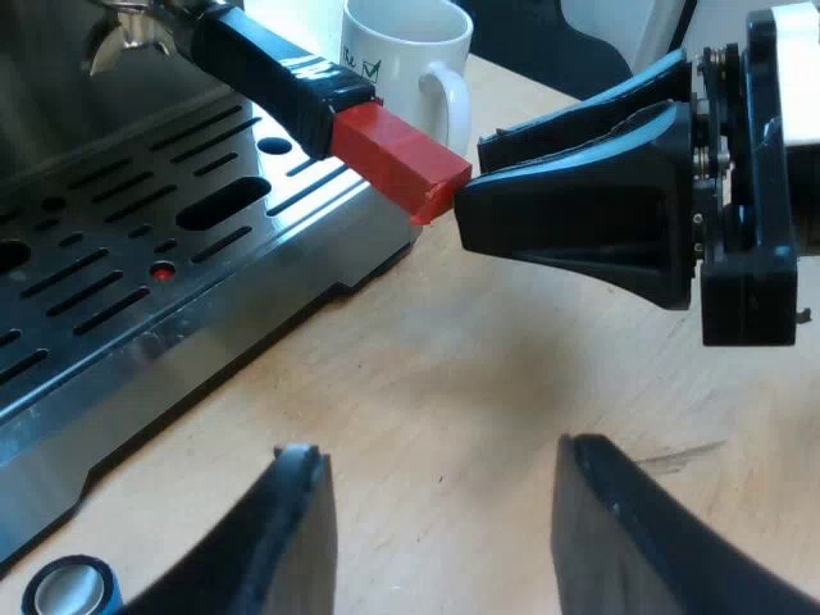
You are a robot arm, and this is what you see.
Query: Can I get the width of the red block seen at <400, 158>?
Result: It's about 2.5 centimetres across.
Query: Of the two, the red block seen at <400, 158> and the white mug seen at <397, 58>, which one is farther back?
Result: The white mug is the more distant one.
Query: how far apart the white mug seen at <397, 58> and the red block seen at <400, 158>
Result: Approximately 23.2 centimetres.
